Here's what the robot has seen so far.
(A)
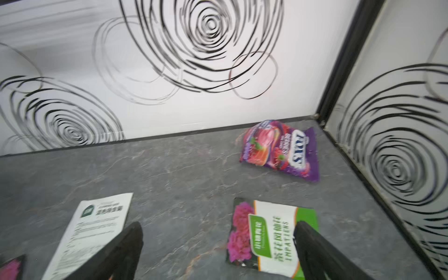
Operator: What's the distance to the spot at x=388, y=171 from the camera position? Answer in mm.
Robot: 317
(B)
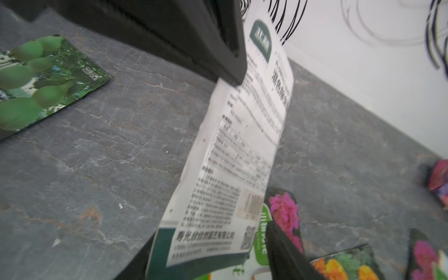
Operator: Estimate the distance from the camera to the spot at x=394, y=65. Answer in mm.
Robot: 315
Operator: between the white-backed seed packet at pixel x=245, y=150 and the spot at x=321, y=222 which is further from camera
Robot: spot at x=321, y=222
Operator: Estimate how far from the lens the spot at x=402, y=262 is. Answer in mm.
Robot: 209
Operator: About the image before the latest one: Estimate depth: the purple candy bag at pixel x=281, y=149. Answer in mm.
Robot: 353
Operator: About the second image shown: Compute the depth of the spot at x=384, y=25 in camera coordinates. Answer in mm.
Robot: 290
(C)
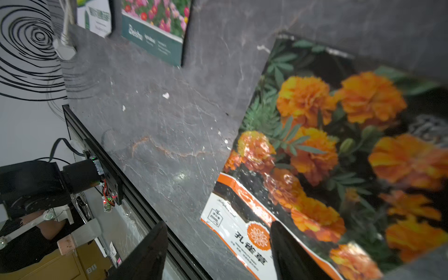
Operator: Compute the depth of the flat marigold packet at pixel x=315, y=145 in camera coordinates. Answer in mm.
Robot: 94
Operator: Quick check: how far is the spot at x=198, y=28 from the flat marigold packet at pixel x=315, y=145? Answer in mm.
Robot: 121
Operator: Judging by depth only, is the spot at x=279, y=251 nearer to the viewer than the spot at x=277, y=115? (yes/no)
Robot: Yes
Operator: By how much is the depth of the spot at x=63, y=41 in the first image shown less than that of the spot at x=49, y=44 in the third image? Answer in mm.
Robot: 106
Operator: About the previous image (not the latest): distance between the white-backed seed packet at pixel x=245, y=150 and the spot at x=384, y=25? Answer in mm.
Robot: 399
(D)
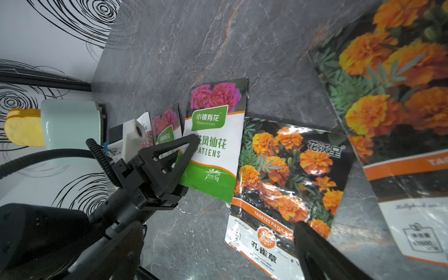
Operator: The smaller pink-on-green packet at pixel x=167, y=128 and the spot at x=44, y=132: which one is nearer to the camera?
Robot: smaller pink-on-green packet at pixel x=167, y=128
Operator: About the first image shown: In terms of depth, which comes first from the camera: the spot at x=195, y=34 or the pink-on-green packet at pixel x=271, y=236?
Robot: pink-on-green packet at pixel x=271, y=236
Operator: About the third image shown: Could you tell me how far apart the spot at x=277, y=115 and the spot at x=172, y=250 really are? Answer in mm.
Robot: 262
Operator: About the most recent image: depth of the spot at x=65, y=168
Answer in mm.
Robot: 663
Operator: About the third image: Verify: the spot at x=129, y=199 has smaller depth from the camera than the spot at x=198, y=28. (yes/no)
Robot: No
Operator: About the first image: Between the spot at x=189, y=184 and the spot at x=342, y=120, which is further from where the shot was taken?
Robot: spot at x=342, y=120
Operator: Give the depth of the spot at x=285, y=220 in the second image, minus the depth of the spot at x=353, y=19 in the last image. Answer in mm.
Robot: 65
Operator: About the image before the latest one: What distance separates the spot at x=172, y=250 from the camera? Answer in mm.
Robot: 253
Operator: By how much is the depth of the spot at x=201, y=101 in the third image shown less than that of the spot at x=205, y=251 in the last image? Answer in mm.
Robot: 133
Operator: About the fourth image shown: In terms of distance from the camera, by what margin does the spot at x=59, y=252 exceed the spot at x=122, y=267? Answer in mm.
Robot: 68
